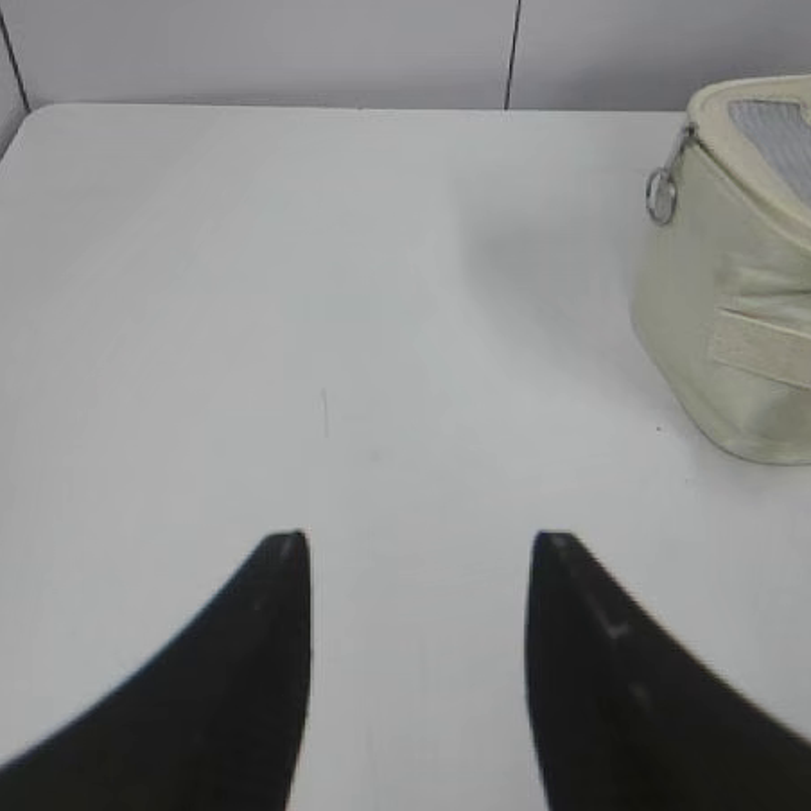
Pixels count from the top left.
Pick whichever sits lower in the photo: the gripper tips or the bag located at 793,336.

the gripper tips

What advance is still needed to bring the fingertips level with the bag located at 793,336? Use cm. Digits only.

28.7

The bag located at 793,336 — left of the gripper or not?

no

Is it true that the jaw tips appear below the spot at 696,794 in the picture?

no

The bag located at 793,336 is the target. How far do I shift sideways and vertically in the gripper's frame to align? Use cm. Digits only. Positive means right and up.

(17.8, -6.5)

